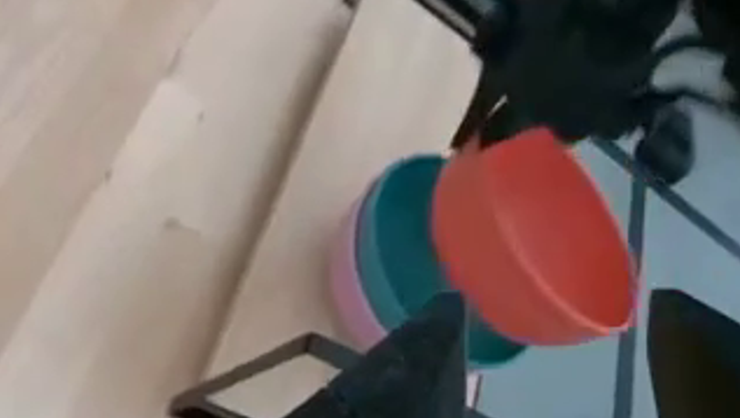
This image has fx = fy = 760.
Q: Which one is more in the foreground, the surface at <405, 246> or the surface at <531, 127>?
A: the surface at <531, 127>
Q: Which one is more in the foreground, the surface at <596, 393> or the teal bowl at pixel <412, 244>?
A: the teal bowl at pixel <412, 244>
Q: Which one is more in the foreground, the surface at <673, 5> or the pink bowl at pixel <353, 286>?
A: the surface at <673, 5>
